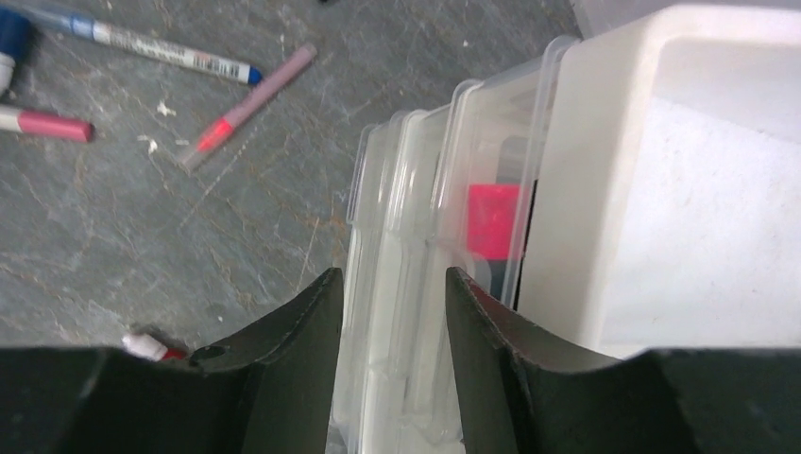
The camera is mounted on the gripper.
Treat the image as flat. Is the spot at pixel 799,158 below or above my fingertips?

The spot at pixel 799,158 appears above the fingertips in the image.

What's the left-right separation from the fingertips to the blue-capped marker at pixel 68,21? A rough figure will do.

Just about 7 inches to the left.

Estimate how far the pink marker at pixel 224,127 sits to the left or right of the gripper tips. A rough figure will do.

For the pink marker at pixel 224,127: 4 inches to the left.

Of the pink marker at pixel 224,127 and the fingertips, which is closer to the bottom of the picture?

The fingertips are closer to the bottom edge than the pink marker at pixel 224,127.

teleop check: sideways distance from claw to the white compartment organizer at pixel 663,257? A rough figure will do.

4 inches to the right.

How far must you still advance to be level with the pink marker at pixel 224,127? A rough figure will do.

Approx. 5 inches.

